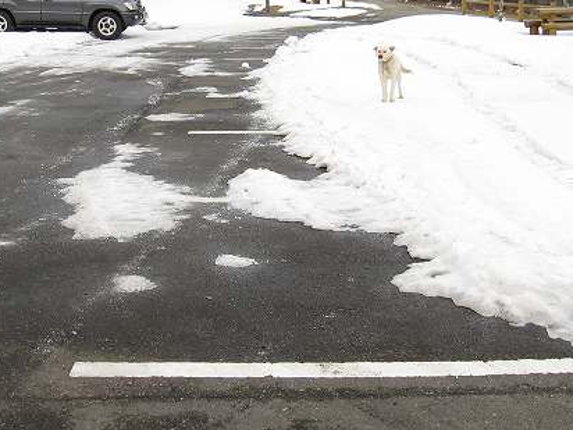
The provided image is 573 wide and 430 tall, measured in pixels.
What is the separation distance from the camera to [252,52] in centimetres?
1808

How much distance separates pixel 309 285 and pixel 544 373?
55.5 inches

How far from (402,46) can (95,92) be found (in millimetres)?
7726

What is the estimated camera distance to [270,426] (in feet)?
10.2

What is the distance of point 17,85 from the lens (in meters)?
12.8

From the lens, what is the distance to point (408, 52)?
16.1 meters

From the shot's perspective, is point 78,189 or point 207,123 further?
point 207,123

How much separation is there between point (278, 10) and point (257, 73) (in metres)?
22.2

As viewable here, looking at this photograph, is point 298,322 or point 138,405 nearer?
point 138,405

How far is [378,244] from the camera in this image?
5.23 metres

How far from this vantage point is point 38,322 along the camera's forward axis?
4030 millimetres

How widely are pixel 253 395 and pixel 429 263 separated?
5.96 feet

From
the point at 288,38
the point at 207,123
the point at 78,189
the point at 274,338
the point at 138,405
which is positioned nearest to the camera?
the point at 138,405

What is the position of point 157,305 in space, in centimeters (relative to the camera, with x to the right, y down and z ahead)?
(-67, 47, 426)

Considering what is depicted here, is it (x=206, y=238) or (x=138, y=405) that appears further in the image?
(x=206, y=238)

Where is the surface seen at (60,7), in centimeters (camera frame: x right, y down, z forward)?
(-613, -561, 2137)

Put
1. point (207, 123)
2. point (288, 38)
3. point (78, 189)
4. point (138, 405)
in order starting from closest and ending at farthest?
point (138, 405) → point (78, 189) → point (207, 123) → point (288, 38)

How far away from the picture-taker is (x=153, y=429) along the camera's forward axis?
3083 mm

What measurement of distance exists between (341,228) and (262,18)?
2758 cm

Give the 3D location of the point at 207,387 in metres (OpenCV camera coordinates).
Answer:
(-0.33, 0.71, 3.40)

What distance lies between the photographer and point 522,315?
4.10 meters

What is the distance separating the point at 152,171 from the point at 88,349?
3.58m

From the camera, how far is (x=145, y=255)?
5.01m
